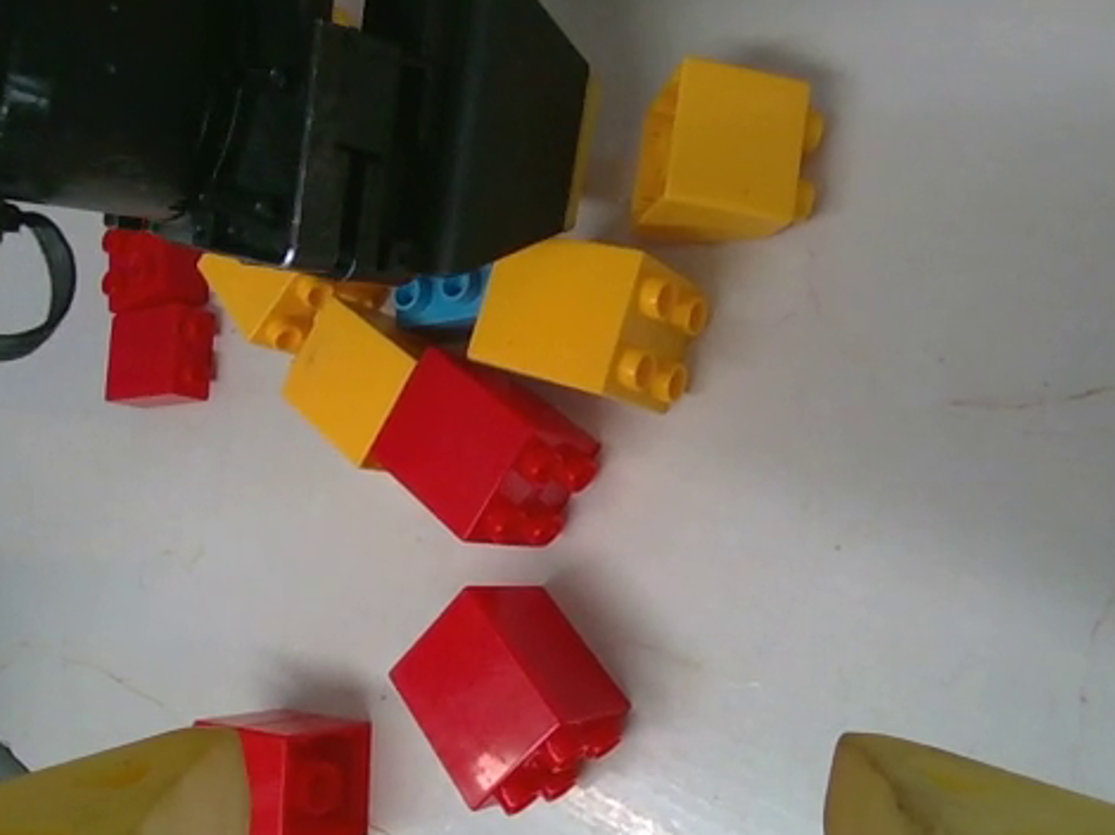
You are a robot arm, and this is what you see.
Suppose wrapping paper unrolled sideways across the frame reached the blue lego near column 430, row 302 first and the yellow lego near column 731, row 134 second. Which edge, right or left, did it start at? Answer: left
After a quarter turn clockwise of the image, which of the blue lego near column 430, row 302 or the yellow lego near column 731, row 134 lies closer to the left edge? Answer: the blue lego
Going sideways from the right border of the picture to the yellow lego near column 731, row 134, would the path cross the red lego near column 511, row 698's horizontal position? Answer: no
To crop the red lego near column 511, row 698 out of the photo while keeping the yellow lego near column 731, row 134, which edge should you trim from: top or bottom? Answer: bottom
